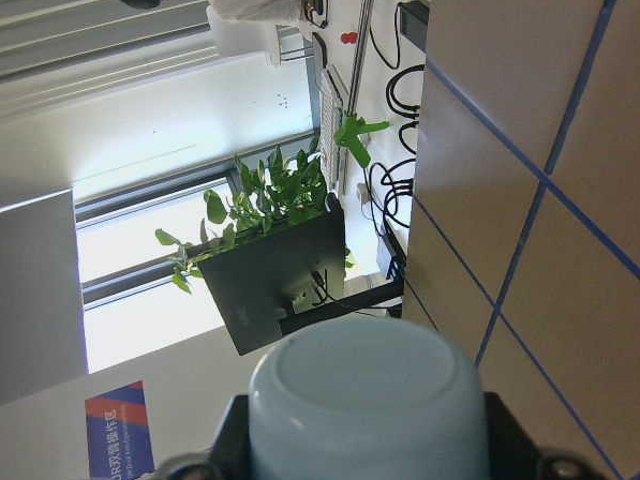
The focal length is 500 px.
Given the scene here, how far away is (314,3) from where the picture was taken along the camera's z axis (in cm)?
117.3

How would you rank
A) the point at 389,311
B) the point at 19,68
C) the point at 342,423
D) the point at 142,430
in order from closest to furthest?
the point at 342,423, the point at 389,311, the point at 142,430, the point at 19,68

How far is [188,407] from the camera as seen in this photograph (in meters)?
2.50

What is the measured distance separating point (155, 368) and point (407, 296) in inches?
80.22

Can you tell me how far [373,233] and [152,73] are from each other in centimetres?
273.7

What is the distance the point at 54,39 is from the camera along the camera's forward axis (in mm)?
3137

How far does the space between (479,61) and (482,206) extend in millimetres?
176

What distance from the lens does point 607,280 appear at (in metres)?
0.45

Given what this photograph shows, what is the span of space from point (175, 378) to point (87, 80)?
2.10 meters

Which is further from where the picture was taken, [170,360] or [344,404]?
[170,360]

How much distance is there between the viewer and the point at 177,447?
2377 millimetres

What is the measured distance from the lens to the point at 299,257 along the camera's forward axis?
109.1cm

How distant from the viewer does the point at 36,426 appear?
8.170 feet

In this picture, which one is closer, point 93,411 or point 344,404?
point 344,404

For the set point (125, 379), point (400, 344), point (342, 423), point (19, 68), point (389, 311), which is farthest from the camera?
point (19, 68)

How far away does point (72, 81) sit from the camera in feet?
10.90

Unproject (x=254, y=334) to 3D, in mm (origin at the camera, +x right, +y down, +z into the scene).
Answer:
(-164, 239, 1258)

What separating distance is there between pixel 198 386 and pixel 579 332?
92.34 inches

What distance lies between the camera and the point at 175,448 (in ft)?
7.79

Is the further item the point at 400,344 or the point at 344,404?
the point at 400,344

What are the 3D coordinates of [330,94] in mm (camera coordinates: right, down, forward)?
(27, -358, 1227)

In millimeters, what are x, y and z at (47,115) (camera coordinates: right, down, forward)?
(-1850, -849, 3401)

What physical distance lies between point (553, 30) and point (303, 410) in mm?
416
